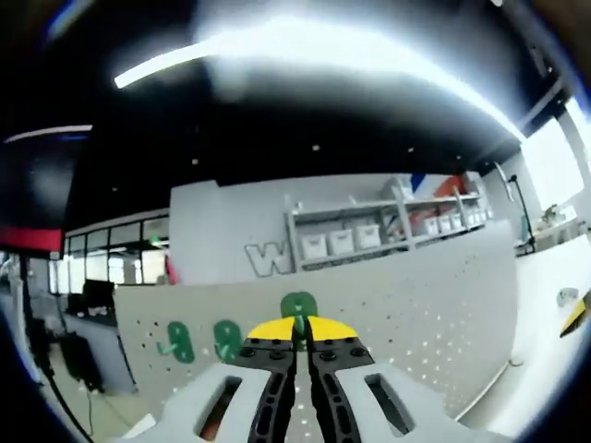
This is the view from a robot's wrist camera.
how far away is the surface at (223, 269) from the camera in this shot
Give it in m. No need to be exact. about 2.4 m
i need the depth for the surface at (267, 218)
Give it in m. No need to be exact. about 2.7 m
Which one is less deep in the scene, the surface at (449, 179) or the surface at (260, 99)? the surface at (260, 99)
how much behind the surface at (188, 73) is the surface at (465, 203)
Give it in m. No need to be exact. about 1.8 m
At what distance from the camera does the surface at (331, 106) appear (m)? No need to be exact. about 1.8 m
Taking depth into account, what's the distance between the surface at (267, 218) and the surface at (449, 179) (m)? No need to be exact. about 4.1 m
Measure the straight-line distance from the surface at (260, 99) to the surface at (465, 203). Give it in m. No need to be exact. about 4.0 m
